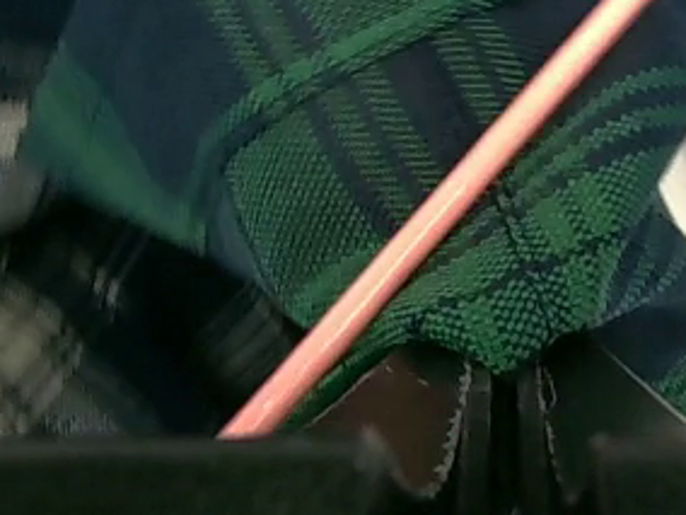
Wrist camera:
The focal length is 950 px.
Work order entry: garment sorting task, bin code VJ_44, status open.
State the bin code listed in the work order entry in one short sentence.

The bin code is VJ_44.

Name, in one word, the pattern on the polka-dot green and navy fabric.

Plaid

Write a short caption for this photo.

A shiny pink rod crosses in front of green and navy plaid fabric, above the dark jaws of a gripper.

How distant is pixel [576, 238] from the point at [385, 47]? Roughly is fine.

About 33 millimetres.

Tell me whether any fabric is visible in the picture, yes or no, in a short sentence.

Yes, there is fabric in view.

